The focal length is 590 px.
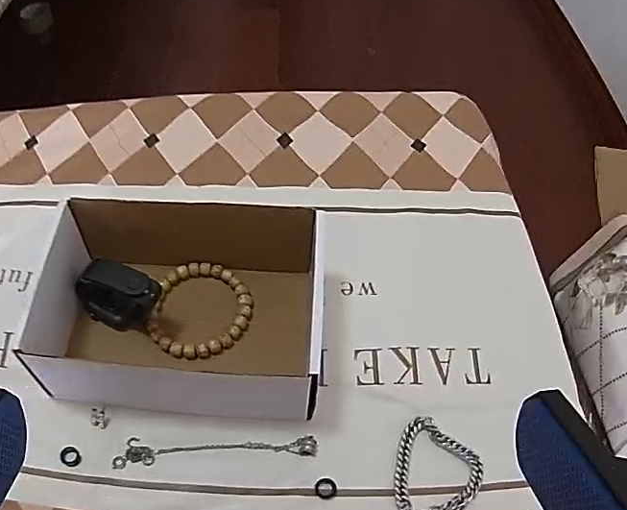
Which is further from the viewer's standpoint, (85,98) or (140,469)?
(85,98)

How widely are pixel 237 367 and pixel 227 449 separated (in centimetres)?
5.9

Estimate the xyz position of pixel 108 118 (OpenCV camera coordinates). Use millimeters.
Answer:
(-196, -130, 534)

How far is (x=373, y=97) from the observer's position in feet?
1.854

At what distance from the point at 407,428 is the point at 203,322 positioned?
16.1cm

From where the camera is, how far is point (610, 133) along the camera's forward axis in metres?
1.195

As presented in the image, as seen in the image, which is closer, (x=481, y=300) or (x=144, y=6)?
(x=481, y=300)

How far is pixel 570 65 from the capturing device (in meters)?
1.368

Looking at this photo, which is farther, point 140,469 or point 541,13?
point 541,13

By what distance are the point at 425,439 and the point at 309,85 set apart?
102.4 centimetres

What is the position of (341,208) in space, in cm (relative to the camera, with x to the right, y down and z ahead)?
(2.3, -3.7, 48.4)

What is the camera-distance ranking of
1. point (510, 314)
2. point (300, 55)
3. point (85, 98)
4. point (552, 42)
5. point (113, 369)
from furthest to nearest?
point (552, 42) → point (300, 55) → point (85, 98) → point (510, 314) → point (113, 369)

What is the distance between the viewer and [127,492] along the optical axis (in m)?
0.342

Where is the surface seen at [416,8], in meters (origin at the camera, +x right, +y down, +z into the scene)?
(0.286, -0.661, 1.490)

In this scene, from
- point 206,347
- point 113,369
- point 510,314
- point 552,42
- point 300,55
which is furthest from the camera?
point 552,42

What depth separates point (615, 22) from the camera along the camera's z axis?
1.130 metres

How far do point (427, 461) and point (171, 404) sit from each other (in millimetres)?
170

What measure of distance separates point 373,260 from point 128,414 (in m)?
0.214

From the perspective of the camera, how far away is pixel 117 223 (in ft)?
1.328

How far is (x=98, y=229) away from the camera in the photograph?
1.342 ft

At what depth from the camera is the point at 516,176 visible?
1.143 meters

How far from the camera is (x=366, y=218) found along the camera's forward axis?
1.572 ft

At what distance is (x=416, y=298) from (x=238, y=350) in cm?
13.6
